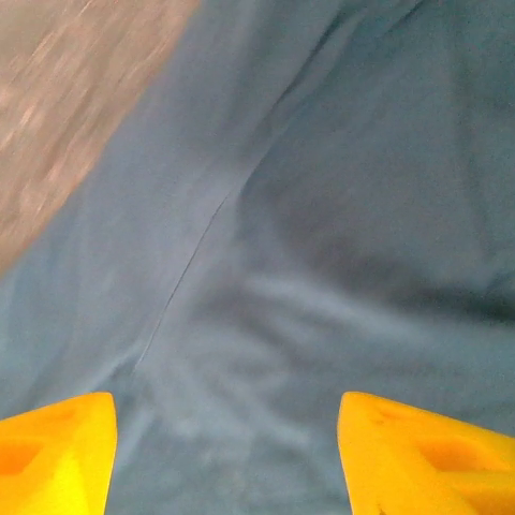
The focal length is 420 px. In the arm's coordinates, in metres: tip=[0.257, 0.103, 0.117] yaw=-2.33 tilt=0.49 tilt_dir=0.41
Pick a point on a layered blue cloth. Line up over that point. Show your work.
Layered blue cloth: pixel (320, 215)
Going straight down, the gripper lands at: (332, 278)
Gap right in the image ≈ -0.007 m
Gap up in the image ≈ 0.028 m
Image right, in the arm's axes = (cos(yaw), sin(yaw)) = (cos(-2.33), sin(-2.33)) = (-0.688, -0.725)
Image up, in the arm's axes = (-sin(yaw), cos(yaw)) = (0.725, -0.688)
Move = gap right × image right + gap up × image up = -0.007 × (-0.688, -0.725) + 0.028 × (0.725, -0.688) = (0.025, -0.014) m
New position = tip + move = (0.257, 0.103) + (0.025, -0.014) = (0.282, 0.089) m
Distance to move = √(0.025² + (-0.014)²) = 0.029 m
Lined up before moving (within 0.02 m)? 0.029 ≥ 0.02, so no
